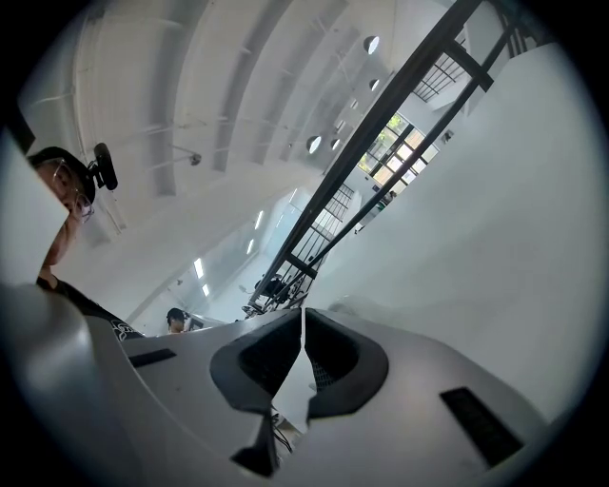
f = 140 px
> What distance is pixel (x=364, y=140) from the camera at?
around 0.53 m
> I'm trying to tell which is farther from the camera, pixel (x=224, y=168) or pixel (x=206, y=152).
pixel (x=224, y=168)
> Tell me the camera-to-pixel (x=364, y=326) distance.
around 0.08 m
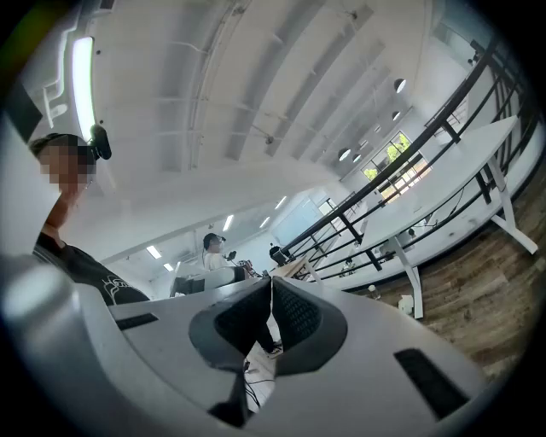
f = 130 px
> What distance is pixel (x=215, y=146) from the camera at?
around 3.19 m
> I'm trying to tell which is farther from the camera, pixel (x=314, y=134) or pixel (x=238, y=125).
pixel (x=314, y=134)
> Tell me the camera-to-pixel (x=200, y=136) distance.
around 2.39 m
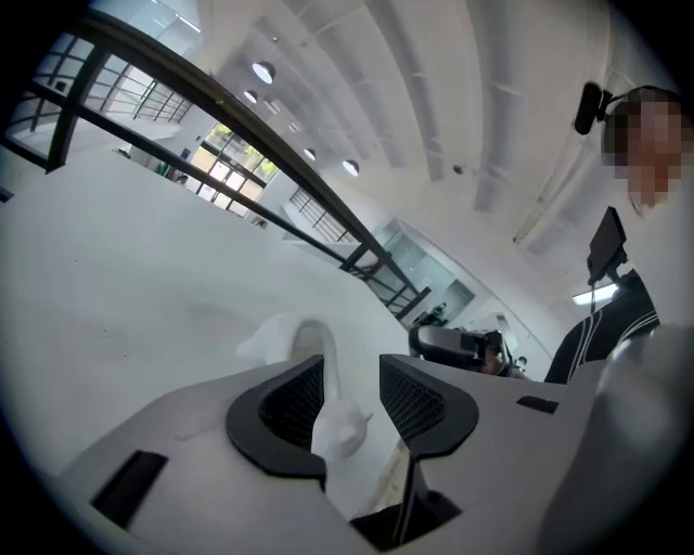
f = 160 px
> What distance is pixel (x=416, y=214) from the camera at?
around 5.05 m
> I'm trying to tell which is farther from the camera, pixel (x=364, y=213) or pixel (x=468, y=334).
pixel (x=364, y=213)
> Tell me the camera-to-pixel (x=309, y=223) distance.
around 6.93 m
